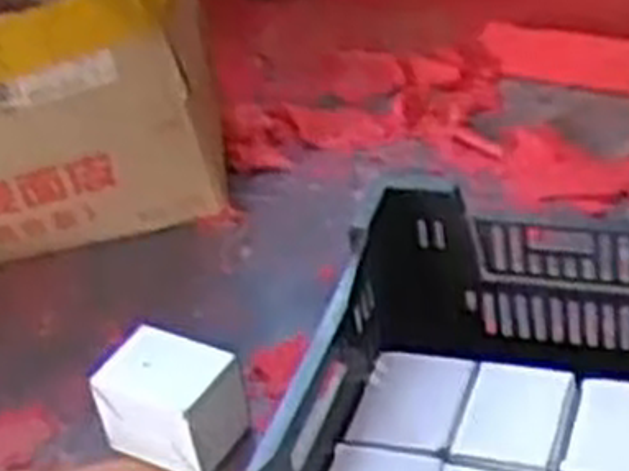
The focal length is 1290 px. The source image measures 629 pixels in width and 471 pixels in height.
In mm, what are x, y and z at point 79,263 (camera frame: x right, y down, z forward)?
(-215, 26, 1214)

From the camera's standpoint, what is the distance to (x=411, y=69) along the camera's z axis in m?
1.413

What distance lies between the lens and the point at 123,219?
125.5 centimetres

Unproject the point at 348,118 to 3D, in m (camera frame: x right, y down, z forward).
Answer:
(0.037, -0.123, 1.358)

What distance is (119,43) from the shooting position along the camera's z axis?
1.157 m

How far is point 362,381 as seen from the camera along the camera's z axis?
96.4 cm

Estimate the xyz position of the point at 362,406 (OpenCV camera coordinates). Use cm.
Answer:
(3.5, 12.5, 94.4)

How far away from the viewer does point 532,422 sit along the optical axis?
0.898 m

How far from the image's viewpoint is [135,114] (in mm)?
1187

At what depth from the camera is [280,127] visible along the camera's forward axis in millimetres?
1379

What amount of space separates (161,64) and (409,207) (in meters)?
0.319

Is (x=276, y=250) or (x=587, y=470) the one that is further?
(x=276, y=250)

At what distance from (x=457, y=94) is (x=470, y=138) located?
0.308 ft

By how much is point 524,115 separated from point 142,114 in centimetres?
41.8

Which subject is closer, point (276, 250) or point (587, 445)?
point (587, 445)

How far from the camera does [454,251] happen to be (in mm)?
1005

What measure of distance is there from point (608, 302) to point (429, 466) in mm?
203

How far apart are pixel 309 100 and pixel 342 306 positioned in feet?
1.733

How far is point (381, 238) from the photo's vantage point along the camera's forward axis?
0.999 meters

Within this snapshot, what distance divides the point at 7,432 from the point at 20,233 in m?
0.223
